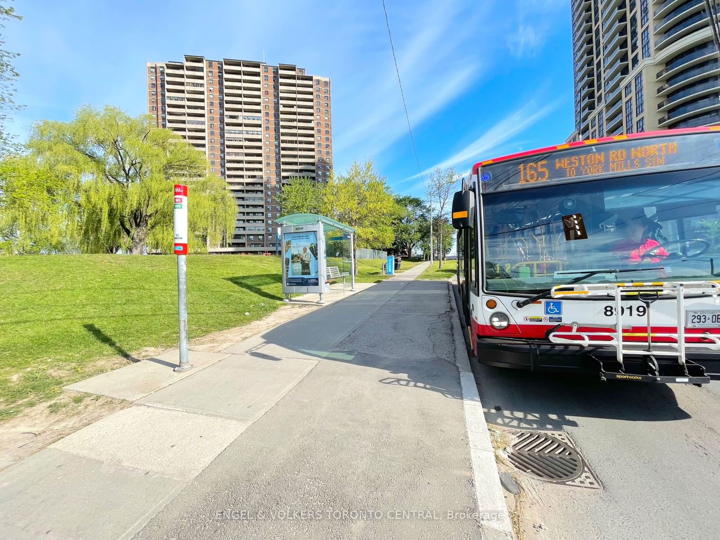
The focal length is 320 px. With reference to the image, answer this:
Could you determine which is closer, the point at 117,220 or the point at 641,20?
the point at 117,220

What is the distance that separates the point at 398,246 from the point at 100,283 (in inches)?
2207

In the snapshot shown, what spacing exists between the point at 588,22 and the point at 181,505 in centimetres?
10071

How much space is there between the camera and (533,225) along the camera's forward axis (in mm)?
3545

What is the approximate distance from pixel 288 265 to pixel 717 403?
1093 cm

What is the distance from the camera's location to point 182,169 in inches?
992

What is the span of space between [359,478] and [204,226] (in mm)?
26644

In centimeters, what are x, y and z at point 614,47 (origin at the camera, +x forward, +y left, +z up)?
(5841, -4582, 4014)

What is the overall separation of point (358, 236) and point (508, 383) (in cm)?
1904

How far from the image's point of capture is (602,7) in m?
62.5

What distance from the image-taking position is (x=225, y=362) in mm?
5145

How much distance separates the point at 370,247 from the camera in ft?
83.9

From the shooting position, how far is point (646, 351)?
9.39ft

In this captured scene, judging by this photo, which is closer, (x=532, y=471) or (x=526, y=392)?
(x=532, y=471)

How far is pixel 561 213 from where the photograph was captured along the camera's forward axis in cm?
350

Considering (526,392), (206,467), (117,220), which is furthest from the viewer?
(117,220)

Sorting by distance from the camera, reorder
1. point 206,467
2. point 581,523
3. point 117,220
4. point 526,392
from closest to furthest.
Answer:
point 581,523 < point 206,467 < point 526,392 < point 117,220

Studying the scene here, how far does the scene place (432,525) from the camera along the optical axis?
1.95 metres

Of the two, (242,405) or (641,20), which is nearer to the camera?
(242,405)

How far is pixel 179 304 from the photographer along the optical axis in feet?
14.4

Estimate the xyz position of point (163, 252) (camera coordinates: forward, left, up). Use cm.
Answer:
(2402, 1457, 132)

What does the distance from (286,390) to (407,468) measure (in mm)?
2026

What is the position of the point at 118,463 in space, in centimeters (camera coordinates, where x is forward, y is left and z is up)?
(257, 191, -154)
